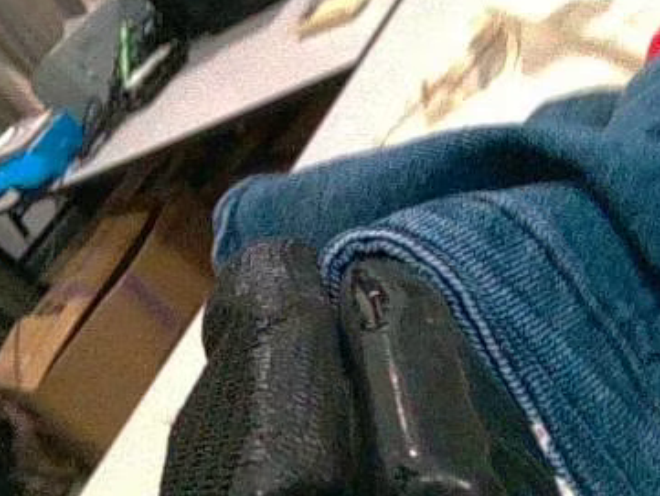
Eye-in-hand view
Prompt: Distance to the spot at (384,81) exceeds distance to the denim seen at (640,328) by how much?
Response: 573 mm

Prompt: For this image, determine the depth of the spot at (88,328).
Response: 1157 mm

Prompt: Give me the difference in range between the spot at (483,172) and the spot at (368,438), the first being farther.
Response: 51 mm

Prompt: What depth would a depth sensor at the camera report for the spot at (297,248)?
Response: 95 mm

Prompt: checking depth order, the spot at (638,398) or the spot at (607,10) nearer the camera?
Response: the spot at (638,398)

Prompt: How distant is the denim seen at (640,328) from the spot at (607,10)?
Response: 328 mm

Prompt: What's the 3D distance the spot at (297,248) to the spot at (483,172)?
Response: 37 mm

